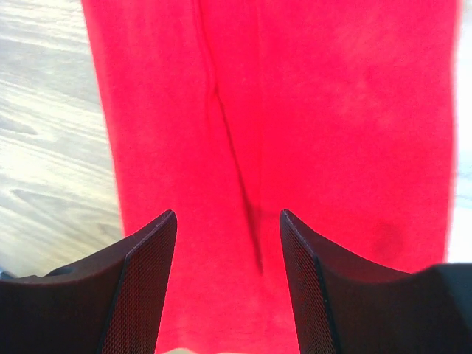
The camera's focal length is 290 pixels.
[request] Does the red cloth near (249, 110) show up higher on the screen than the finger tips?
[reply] Yes.
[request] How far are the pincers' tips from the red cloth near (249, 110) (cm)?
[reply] 8.6 cm.
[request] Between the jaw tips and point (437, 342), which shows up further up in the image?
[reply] The jaw tips.
